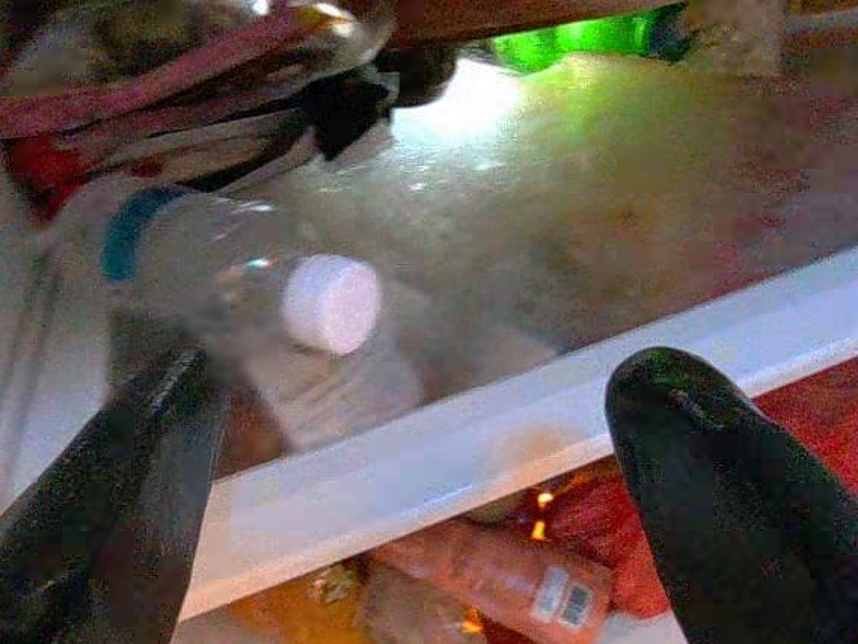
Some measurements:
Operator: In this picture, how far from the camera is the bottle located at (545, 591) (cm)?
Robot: 31.3 cm
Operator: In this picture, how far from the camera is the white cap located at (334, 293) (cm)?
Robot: 17.5 cm
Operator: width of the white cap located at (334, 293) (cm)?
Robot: 2.8 cm
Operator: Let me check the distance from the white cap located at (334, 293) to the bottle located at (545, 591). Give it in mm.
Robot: 217 mm
